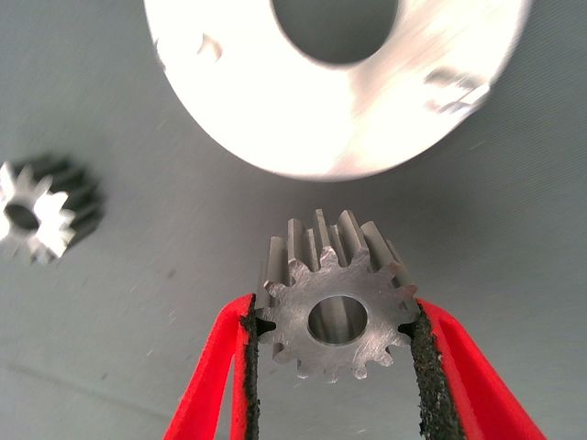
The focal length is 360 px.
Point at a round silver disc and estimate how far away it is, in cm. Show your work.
Location: (276, 128)
Opposite edges: (173, 90), (489, 90)
Size in pixels = 489 − 173 = 316 px
Actual size ≈ 12.2 cm
Distance = focal length × actual size / size in pixels = 360 × 12.2 / 316 = 13.9 cm
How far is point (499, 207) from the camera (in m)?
0.161
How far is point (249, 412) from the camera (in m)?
0.067
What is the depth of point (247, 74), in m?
0.136
